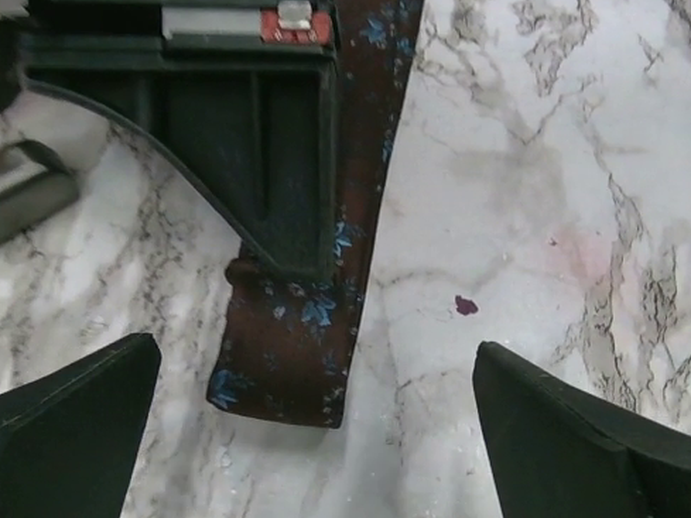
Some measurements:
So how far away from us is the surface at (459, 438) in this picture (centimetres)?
19.3 cm

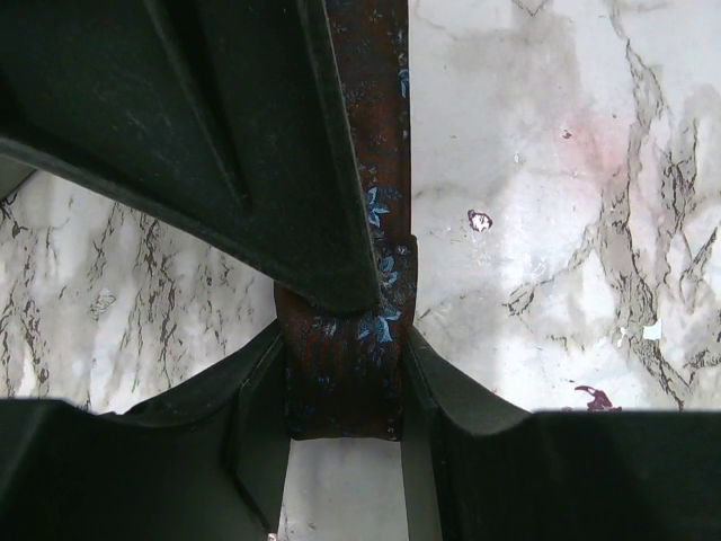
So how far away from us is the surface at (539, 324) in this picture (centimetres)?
16.2 cm

